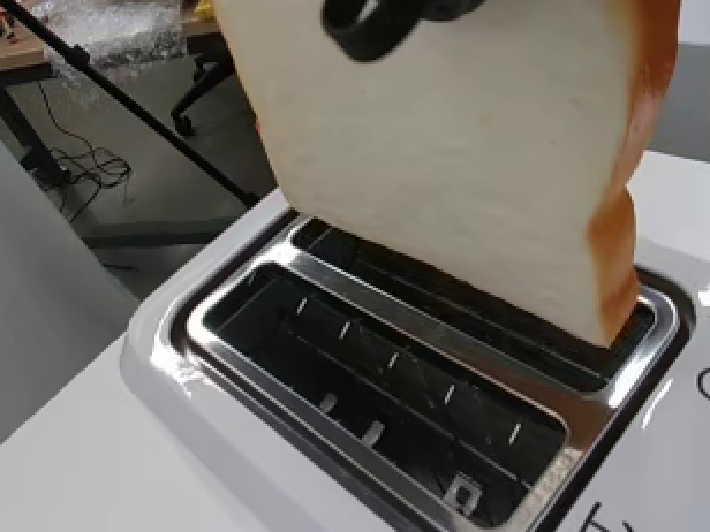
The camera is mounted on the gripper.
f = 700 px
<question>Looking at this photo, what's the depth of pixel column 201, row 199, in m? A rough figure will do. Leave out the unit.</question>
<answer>2.39</answer>
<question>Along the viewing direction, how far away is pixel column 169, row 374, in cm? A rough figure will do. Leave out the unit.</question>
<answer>25</answer>
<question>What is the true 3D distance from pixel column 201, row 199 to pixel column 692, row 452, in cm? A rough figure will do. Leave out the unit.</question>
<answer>231</answer>
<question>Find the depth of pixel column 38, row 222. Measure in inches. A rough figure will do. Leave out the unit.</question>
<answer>55</answer>
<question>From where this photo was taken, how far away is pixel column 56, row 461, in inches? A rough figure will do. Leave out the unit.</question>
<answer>20</answer>
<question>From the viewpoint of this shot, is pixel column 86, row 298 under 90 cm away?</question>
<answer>no</answer>
